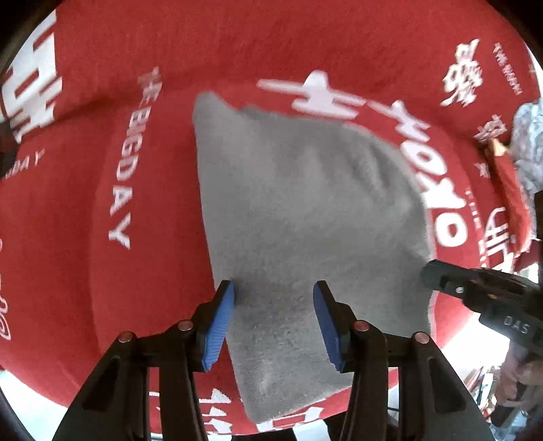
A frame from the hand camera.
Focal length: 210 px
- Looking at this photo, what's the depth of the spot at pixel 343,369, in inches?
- 2.6 inches.
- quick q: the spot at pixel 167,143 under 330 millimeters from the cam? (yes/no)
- Yes.
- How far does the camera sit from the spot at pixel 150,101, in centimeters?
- 22.5 centimeters.
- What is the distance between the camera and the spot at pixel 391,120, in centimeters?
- 30.1 centimeters.
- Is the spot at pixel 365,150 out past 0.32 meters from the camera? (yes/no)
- No.
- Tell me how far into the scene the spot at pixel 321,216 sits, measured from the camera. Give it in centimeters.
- 16.6 centimeters.
